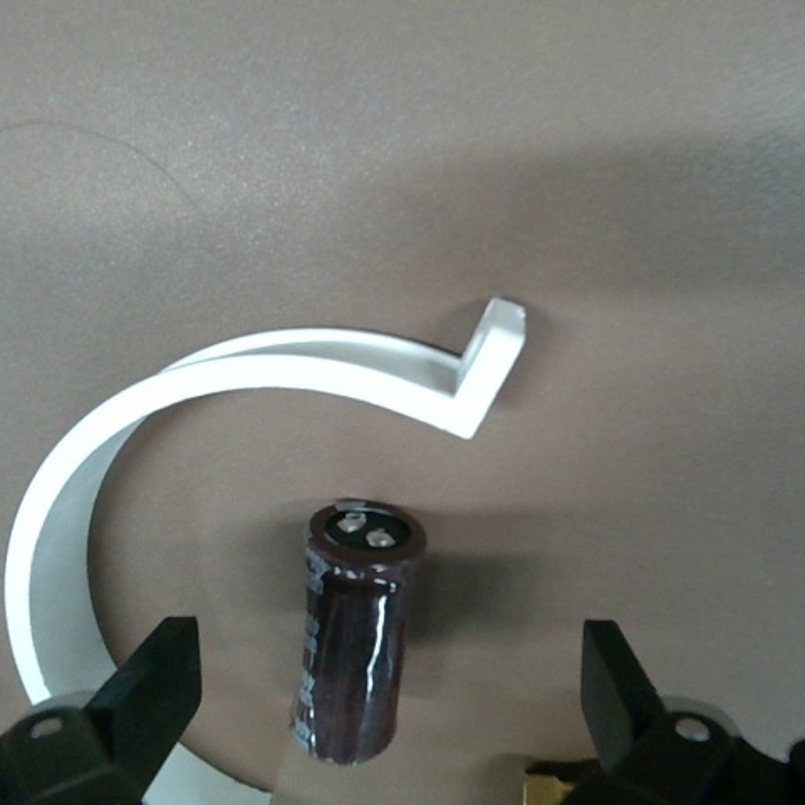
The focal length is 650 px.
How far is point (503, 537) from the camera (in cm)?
17.2
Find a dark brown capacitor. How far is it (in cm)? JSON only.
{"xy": [359, 633], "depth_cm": 15.3}
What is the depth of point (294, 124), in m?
0.145
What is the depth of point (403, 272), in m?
0.153
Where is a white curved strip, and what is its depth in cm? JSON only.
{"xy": [227, 373], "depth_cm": 13.8}
